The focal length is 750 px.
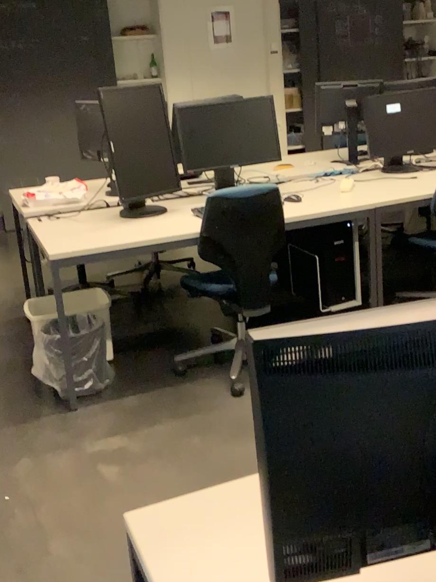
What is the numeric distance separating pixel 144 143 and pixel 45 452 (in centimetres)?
154

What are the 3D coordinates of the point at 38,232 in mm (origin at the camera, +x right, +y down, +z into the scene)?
(-842, -277, 3566)

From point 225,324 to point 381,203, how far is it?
997mm

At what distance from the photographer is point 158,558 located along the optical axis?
1.26 m

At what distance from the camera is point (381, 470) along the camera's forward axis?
0.93m

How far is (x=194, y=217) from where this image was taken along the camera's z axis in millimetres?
3626

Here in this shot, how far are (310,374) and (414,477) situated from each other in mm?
196

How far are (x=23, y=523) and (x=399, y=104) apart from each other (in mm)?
3094

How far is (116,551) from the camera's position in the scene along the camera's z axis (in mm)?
2477

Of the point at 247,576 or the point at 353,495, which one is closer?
the point at 353,495

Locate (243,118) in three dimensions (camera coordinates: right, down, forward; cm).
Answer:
(14, -93, 401)

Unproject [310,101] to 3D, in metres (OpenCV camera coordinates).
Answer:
(0.61, -1.25, 4.87)

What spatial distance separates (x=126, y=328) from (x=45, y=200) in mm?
845

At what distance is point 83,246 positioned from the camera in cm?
329

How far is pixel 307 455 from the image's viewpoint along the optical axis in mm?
923

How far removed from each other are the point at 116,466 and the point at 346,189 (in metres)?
1.94

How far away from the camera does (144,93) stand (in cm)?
368

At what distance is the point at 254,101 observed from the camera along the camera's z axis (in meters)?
4.07

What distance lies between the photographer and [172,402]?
11.3 ft
